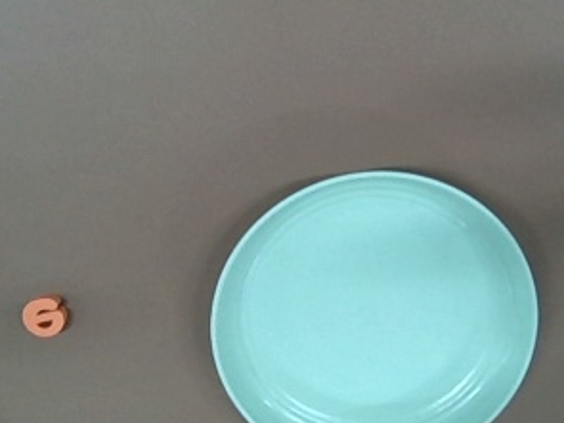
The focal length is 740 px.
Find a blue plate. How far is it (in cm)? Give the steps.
Location: (373, 326)
Endpoints: (213, 320), (536, 320)
Size in pixels = 536 − 213 = 323 px
True size ≈ 19.5 cm
Depth = focal length × true size / size in pixels = 740 × 19.5 / 323 = 44.7 cm
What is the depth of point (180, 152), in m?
0.438
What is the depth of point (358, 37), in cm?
42.2
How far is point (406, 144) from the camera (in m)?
0.441
